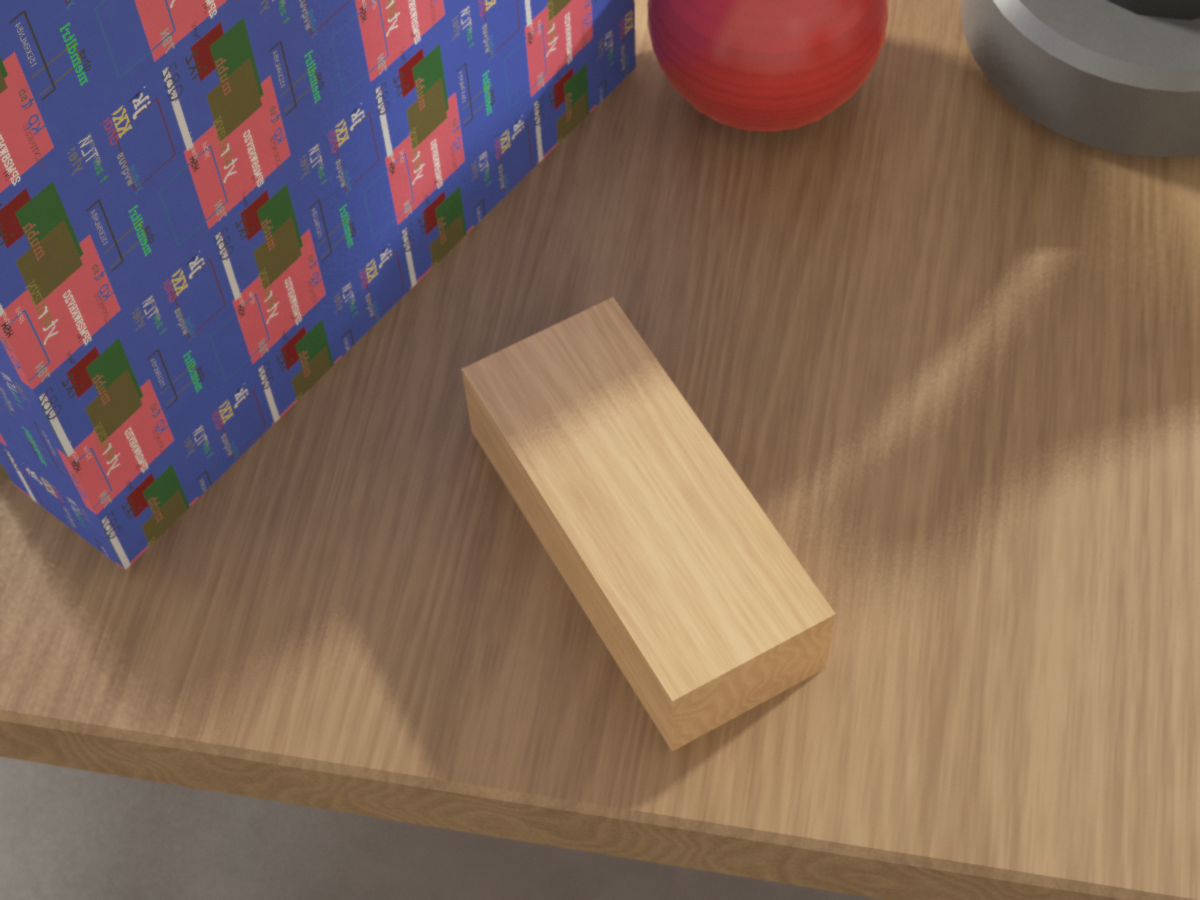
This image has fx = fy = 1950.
From this vantage point, how far off is the spot at [448, 33]?
a) 0.477m
b) 0.337m
a
Report the depth value at the block at [647, 523].
a) 0.998m
b) 0.459m
c) 2.169m
b
how far between the spot at [683, 550] and the block at [647, 523]
0.011m
What is the true 3D distance from the spot at [525, 513] to the spot at [1136, 585]?
a) 0.089m
b) 0.152m
c) 0.260m
b
Let me know how far beyond the spot at [761, 16] the spot at [223, 866] sits along the viewing direction.
a) 0.482m
b) 1.784m
c) 0.746m
d) 1.153m
c
Give the depth of the spot at [412, 887] relative to the camera.
a) 0.826m
b) 1.244m
c) 0.364m
d) 0.548m
b
I'd like the distance from the camera to the spot at [525, 513].
a) 0.076m
b) 0.264m
c) 0.492m
d) 0.141m
c
Looking at this photo, what's the depth of the spot at [1136, 585]?
a) 0.101m
b) 0.479m
c) 0.220m
d) 0.047m
b
